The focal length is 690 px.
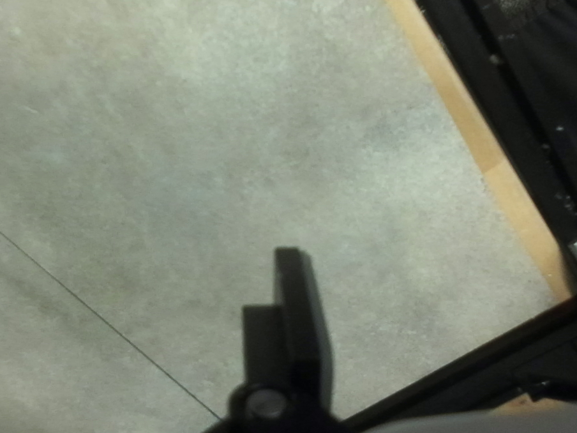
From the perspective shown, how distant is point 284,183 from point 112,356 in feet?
0.371

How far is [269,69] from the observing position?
0.240 m

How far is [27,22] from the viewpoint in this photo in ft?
0.733

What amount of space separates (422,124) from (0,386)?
8.52 inches

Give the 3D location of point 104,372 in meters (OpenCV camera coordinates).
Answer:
(-0.084, 0.071, 0.304)

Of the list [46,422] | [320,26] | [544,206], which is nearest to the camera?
[320,26]

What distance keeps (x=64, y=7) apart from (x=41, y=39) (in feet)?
0.045

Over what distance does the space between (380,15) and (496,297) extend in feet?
0.446

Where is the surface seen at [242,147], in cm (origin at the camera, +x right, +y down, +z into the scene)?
(-1.7, -2.5, 25.4)

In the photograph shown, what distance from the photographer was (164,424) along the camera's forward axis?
1.067 ft

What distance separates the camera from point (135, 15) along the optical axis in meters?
0.226

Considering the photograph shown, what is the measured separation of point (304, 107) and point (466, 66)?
59 millimetres

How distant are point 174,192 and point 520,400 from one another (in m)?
0.179

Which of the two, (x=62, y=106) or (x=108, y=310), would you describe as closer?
(x=62, y=106)

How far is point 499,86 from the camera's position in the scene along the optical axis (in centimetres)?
25.6

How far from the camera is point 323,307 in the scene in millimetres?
296

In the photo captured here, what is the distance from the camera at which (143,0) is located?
0.734ft

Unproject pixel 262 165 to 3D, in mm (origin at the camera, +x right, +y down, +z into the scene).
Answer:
(-10, -19, 258)

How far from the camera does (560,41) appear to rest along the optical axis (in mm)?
996

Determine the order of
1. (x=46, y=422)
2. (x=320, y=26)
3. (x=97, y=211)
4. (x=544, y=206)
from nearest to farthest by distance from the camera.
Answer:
(x=320, y=26), (x=97, y=211), (x=544, y=206), (x=46, y=422)

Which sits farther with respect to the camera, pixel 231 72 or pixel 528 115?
pixel 528 115

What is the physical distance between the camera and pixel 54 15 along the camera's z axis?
8.79 inches

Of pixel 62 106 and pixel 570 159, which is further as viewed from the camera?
pixel 570 159
